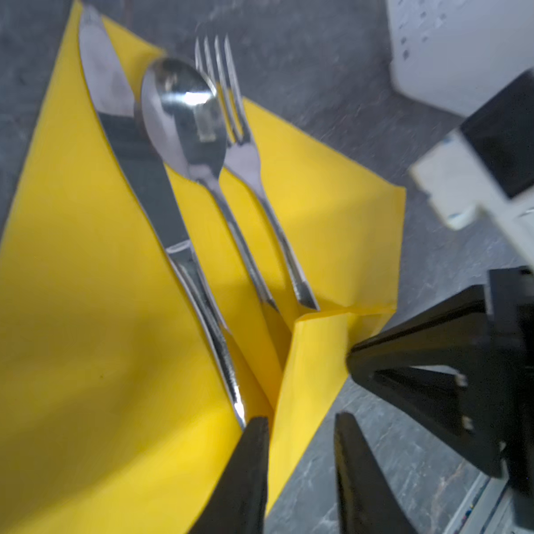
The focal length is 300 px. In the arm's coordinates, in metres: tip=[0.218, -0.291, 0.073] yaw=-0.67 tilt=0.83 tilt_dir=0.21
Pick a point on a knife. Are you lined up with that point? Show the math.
Knife: at (140, 176)
Going straight down, the gripper lands at: (226, 395)
Gap right in the picture ≈ -0.041 m
Gap up in the picture ≈ 0.087 m
Picture right, in the arm's axes = (cos(yaw), sin(yaw)) = (cos(-0.67), sin(-0.67)) = (0.784, -0.621)
Picture up, in the arm's axes = (-sin(yaw), cos(yaw)) = (0.621, 0.784)
Move = gap right * picture right + gap up * picture up = -0.041 * (0.784, -0.621) + 0.087 * (0.621, 0.784) = (0.022, 0.094) m
New position = tip + move = (0.218, -0.291) + (0.022, 0.094) = (0.240, -0.197) m
Length of the move = sqrt(0.022^2 + 0.094^2) = 0.097 m
Lined up (within 0.02 m)? 0.097 >= 0.02, so no
